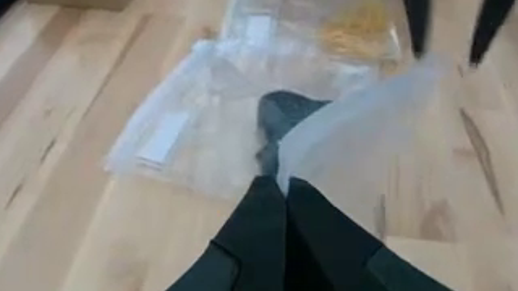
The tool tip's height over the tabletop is 17.3 centimetres.
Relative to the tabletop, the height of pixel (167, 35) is 0.0 centimetres.
